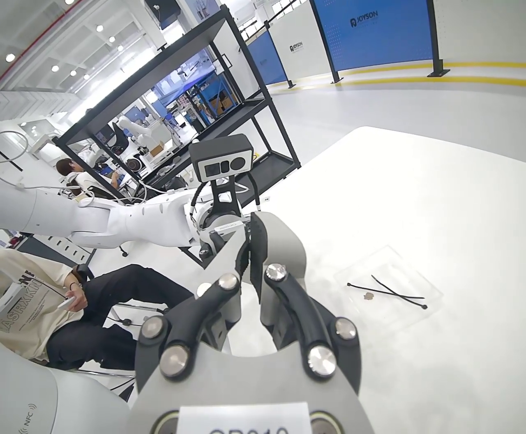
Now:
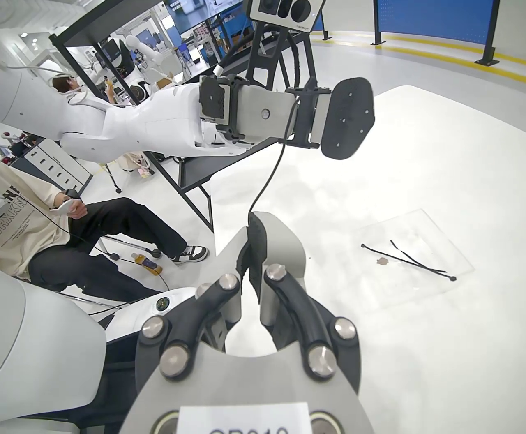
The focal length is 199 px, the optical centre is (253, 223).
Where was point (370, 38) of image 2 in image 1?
[328, 78]
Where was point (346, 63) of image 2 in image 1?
[315, 102]
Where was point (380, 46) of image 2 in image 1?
[339, 83]
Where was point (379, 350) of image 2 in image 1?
[378, 382]
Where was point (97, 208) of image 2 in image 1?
[107, 279]
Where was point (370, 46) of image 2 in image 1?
[331, 85]
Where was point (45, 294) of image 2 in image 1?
[72, 377]
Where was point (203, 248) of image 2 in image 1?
hidden
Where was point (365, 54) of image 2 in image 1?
[328, 93]
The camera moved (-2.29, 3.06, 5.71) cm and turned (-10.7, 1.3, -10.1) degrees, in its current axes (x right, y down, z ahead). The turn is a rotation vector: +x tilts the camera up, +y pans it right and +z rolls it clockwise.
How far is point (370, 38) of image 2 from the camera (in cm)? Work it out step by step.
Same point in image 1: (328, 78)
Lens distortion: too large to triangulate
Depth by eye ≈ 237.1 cm
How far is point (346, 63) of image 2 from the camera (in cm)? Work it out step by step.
Same point in image 1: (315, 102)
Lens distortion: too large to triangulate
Depth by eye ≈ 221.0 cm
